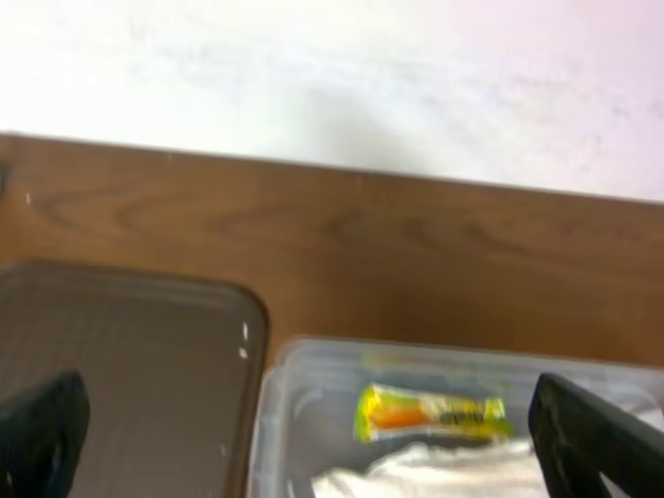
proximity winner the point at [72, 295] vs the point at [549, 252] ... The point at [72, 295]
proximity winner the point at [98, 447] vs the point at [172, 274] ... The point at [98, 447]
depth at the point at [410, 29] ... 41.7 centimeters
